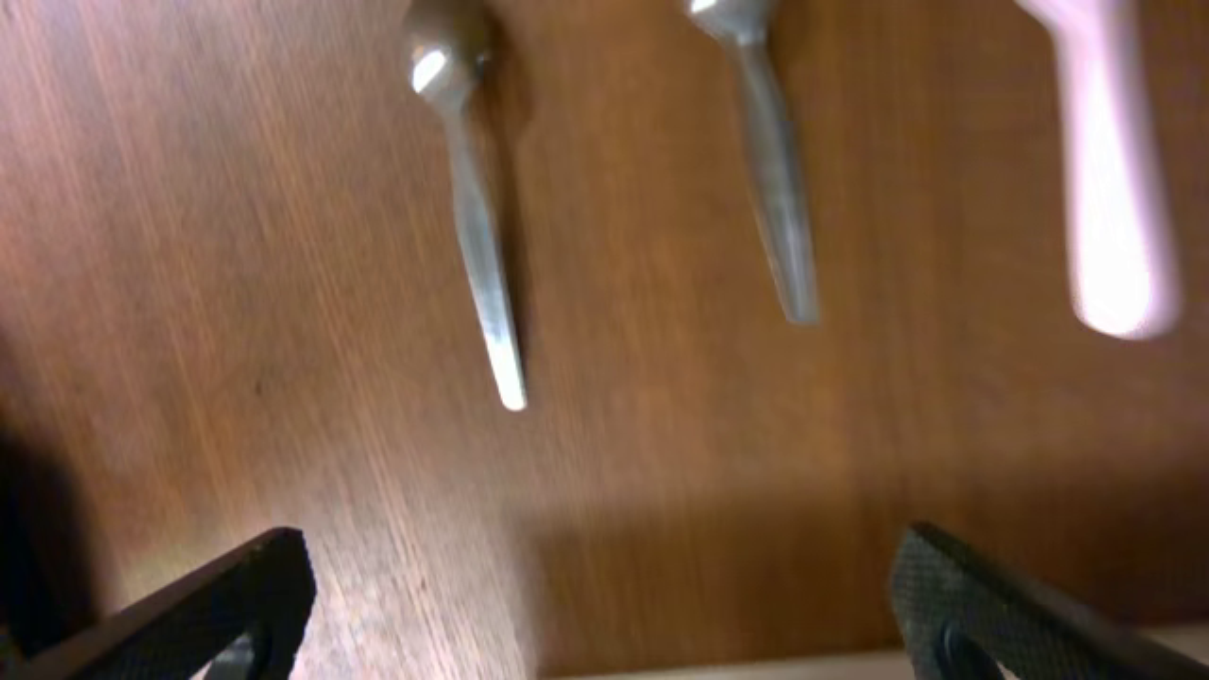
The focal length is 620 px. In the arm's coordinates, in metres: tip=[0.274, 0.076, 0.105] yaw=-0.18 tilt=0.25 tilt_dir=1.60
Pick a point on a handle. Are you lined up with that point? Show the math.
Handle: at (473, 210)
Where the gripper would land: (622, 369)
Error right in the image ≈ -0.049 m
Error up in the image ≈ 0.052 m
Image right, in the arm's axes = (cos(yaw), sin(yaw)) = (cos(-0.18), sin(-0.18)) = (0.984, -0.179)
Image up, in the arm's axes = (-sin(yaw), cos(yaw)) = (0.179, 0.984)
Move = error right · image right + error up · image up = -0.049 · (0.984, -0.179) + 0.052 · (0.179, 0.984) = (-0.039, 0.060) m
Goal = tip + move = (0.274, 0.076) + (-0.039, 0.060) = (0.235, 0.136) m
Length of the move = √((-0.039)² + 0.060²) = 0.072 m
Lined up (within 0.02 m)? 0.072 ≥ 0.02, so no
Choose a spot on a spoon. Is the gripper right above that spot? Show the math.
Spoon: at (446, 27)
Where the gripper would land: (622, 369)
Error right in the image ≈ -0.053 m
Error up in the image ≈ 0.105 m
Image right, in the arm's axes = (cos(yaw), sin(yaw)) = (cos(-0.18), sin(-0.18)) = (0.984, -0.179)
Image up, in the arm's axes = (-sin(yaw), cos(yaw)) = (0.179, 0.984)
Move = error right · image right + error up · image up = -0.053 · (0.984, -0.179) + 0.105 · (0.179, 0.984) = (-0.033, 0.113) m
Goal = tip + move = (0.274, 0.076) + (-0.033, 0.113) = (0.241, 0.189) m
Length of the move = √((-0.033)² + 0.113²) = 0.118 m
Lined up (within 0.02 m)? 0.118 ≥ 0.02, so no
